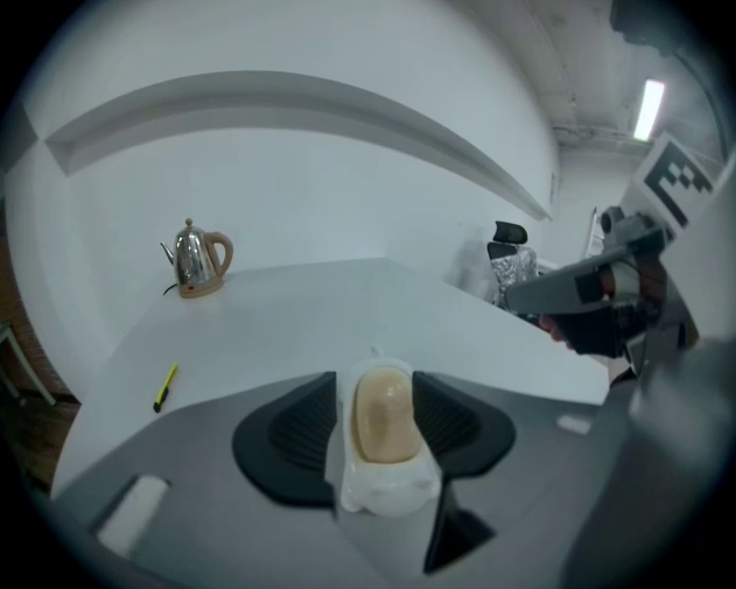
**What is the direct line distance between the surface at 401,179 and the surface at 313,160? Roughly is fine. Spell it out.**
seventeen inches

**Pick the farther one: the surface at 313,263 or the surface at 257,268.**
the surface at 313,263

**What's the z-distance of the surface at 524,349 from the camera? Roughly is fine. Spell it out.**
eleven inches

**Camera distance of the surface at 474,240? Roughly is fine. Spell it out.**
fifty inches

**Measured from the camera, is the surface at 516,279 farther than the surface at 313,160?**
yes

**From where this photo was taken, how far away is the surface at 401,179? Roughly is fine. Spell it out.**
thirty inches

